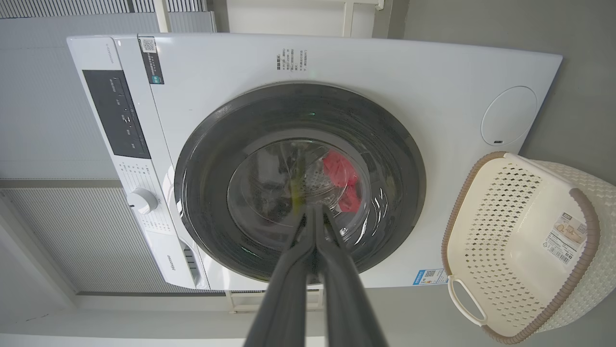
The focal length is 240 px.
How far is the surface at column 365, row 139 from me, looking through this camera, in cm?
38.3

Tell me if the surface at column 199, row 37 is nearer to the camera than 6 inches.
no

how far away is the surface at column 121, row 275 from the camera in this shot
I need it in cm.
157.4

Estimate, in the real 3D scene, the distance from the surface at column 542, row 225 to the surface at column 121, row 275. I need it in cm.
214.0

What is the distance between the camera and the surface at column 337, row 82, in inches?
14.4

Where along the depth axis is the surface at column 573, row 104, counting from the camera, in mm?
364

